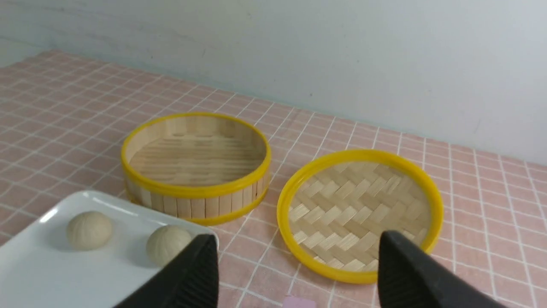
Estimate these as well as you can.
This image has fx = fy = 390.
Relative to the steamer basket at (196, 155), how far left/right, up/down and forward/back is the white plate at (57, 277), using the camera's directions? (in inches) left by 4.5 / down by 5.6 / back by 7.9
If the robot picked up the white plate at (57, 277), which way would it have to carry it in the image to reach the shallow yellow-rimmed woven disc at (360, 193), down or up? up
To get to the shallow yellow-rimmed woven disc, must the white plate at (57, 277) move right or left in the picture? right
